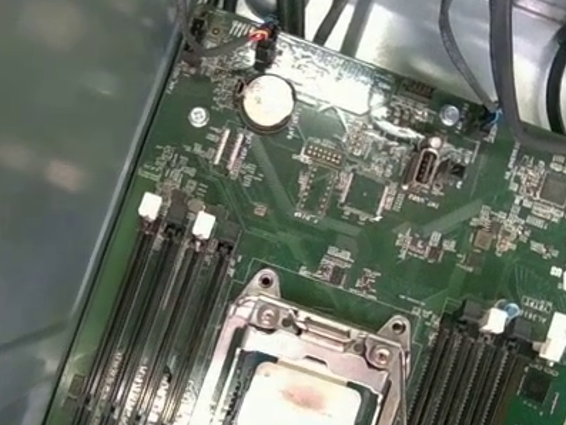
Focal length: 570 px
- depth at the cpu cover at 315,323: 21.6 cm
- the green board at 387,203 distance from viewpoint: 22.8 cm
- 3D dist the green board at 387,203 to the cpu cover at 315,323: 5.6 cm
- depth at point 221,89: 22.6 cm
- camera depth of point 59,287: 18.3 cm
